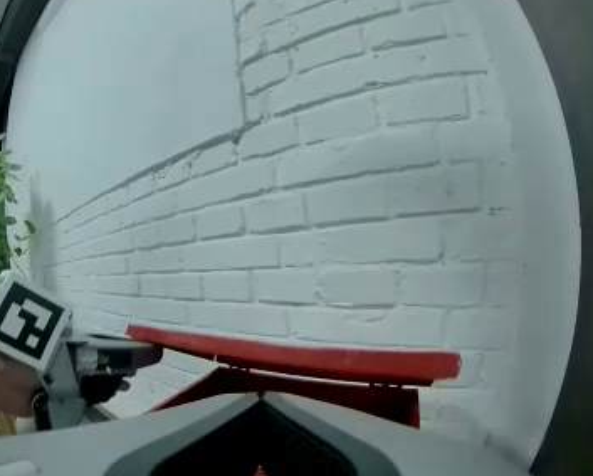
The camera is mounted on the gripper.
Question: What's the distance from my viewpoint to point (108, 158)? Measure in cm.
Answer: Around 60.9 cm.

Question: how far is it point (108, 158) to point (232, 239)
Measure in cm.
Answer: My estimate is 51.3 cm.

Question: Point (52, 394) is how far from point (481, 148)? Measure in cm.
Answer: Somewhere around 52.3 cm.

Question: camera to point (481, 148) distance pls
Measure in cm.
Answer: It's 28.7 cm away.

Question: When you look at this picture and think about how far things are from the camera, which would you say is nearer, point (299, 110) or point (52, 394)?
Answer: It looks like point (52, 394) is nearer.

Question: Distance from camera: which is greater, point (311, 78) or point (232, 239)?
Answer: Point (232, 239) is the farther one.

